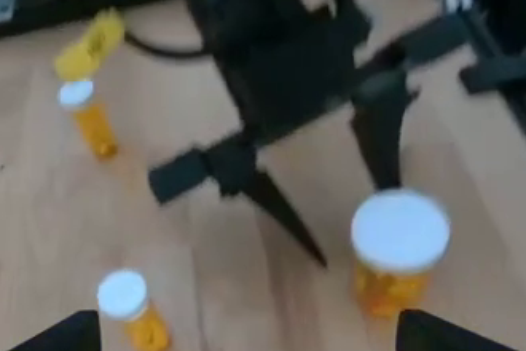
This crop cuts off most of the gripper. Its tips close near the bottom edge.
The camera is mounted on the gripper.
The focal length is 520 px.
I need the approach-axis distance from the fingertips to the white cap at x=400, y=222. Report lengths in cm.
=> 14.1 centimetres
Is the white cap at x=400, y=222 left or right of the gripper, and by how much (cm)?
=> right by 8.4 centimetres
